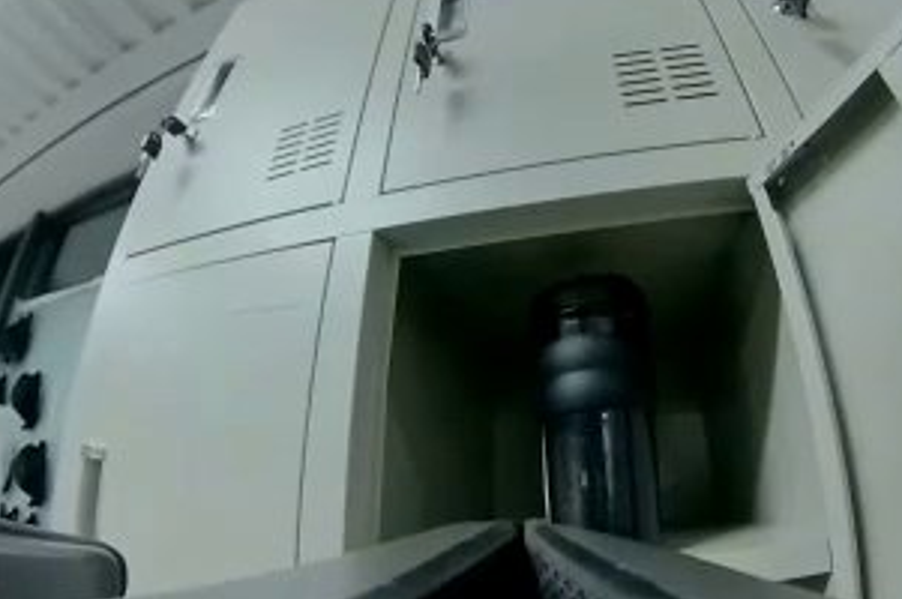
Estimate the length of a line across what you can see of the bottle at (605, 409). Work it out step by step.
Actual size ≈ 8.0 cm
Endpoints: (541, 414), (654, 406)
Apparent size = √((654 - 541)² + (414 - 406)²) = 113 px
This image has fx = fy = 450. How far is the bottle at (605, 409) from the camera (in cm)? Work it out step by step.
Distance = focal length · actual size / apparent size = 450 · 8.0 / 113 = 31.9 cm
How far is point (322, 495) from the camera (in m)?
0.231
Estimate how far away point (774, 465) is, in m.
0.309
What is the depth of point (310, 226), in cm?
31.7
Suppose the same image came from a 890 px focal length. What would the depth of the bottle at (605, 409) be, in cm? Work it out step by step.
Distance = focal length · actual size / apparent size = 890 · 8.0 / 113 = 63.0 cm
